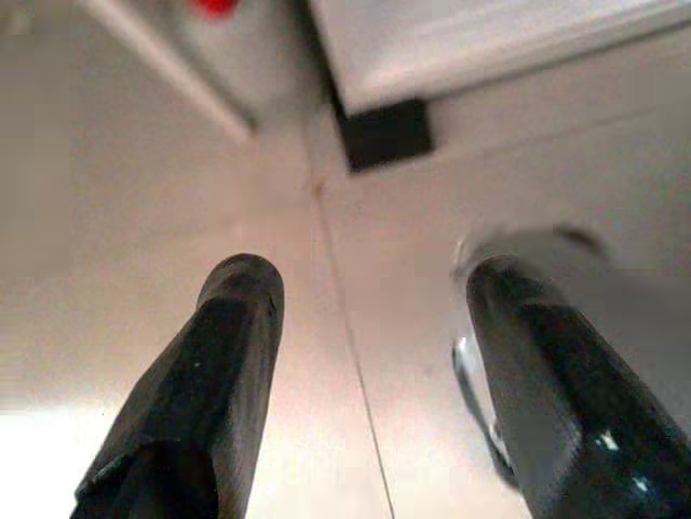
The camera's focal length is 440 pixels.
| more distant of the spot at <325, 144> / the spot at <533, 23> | the spot at <325, 144> |
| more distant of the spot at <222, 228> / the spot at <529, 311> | the spot at <222, 228> |
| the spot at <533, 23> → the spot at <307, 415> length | 22.0in |
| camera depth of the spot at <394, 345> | 22.4in |
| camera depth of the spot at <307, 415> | 22.6in |
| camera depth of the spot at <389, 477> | 21.6in |
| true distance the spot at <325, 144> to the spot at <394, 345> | 11.4in |
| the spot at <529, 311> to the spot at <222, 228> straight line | 23.4in |
